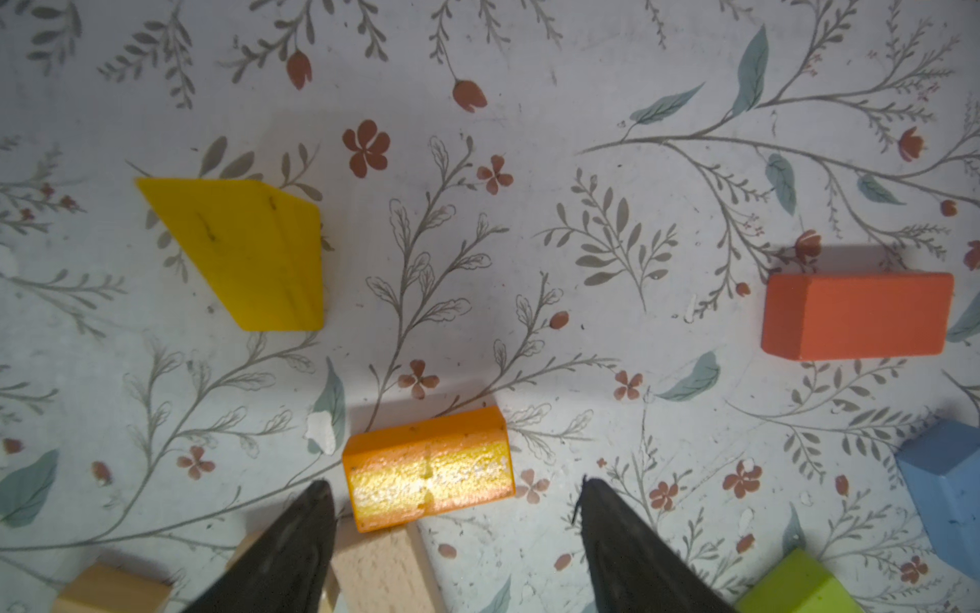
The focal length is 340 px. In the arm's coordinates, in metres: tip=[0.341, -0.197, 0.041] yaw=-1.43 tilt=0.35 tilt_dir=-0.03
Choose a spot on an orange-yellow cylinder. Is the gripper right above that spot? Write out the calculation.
Orange-yellow cylinder: at (429, 470)
Going straight down, the gripper lands at: (453, 447)
Gap right in the image ≈ -0.009 m
Gap up in the image ≈ -0.008 m
Image right, in the arm's axes = (cos(yaw), sin(yaw)) = (cos(-1.43), sin(-1.43)) = (0.140, -0.990)
Image up, in the arm's axes = (-sin(yaw), cos(yaw)) = (0.990, 0.140)
Move = gap right * image right + gap up * image up = -0.009 * (0.140, -0.990) + (-0.008) * (0.990, 0.140) = (-0.009, 0.008) m
Target = tip + move = (0.341, -0.197) + (-0.009, 0.008) = (0.332, -0.189) m
Distance to move = sqrt((-0.009)^2 + 0.008^2) = 0.012 m
Lined up (within 0.02 m)? 0.012 < 0.02, so yes
